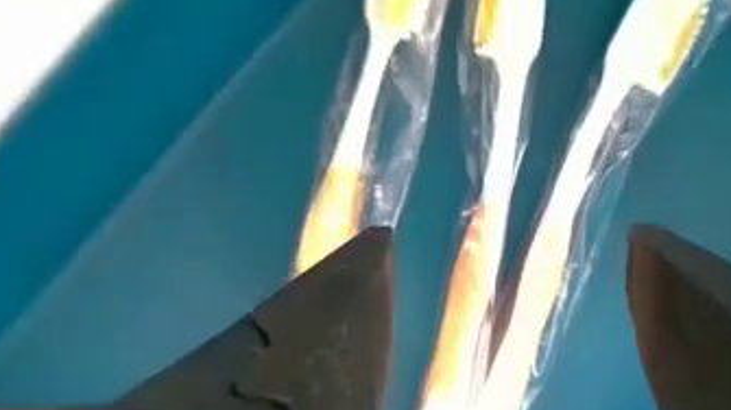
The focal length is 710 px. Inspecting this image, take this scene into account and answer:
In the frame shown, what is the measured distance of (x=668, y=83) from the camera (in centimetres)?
16.8

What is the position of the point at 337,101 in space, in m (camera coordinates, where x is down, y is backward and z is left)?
(-0.027, -0.184, 0.007)

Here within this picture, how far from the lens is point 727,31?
172 mm

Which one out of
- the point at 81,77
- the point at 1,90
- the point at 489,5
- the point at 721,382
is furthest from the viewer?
the point at 1,90

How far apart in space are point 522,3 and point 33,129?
10.9 cm

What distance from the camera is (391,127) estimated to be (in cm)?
17.9

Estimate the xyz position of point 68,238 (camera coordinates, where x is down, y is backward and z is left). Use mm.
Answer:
(8, -184, 71)

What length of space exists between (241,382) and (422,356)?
12.9 cm

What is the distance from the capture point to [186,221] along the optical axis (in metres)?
0.19

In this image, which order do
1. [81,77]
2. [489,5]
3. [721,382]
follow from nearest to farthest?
[721,382] < [81,77] < [489,5]

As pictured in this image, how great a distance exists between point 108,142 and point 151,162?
1.23 inches

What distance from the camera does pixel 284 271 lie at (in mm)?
192

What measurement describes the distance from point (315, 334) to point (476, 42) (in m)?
0.12

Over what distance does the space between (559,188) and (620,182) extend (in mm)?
17

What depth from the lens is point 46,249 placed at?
0.589ft

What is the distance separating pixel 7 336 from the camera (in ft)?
0.67

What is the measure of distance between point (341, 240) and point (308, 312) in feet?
0.34

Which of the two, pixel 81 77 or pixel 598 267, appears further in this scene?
pixel 598 267

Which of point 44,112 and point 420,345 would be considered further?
point 420,345

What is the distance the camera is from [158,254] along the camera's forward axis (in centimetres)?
19.5

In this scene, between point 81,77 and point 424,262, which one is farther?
point 424,262

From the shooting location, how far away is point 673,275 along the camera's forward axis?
8.5cm

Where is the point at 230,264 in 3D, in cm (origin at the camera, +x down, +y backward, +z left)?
(1.5, -19.3, 3.4)
